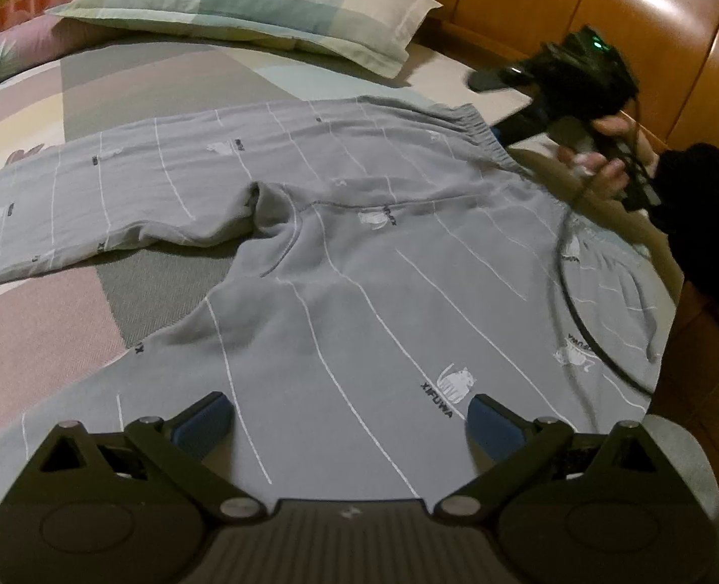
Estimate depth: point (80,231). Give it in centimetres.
Its depth is about 18.8 centimetres.
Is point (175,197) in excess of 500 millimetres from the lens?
No.
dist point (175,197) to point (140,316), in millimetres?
They're about 97 millimetres apart.
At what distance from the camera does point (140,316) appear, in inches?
6.3 inches or so.
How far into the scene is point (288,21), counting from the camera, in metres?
Roughly 0.431 metres from the viewpoint.
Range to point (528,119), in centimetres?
Point (528,119) sits about 30.3 centimetres away.
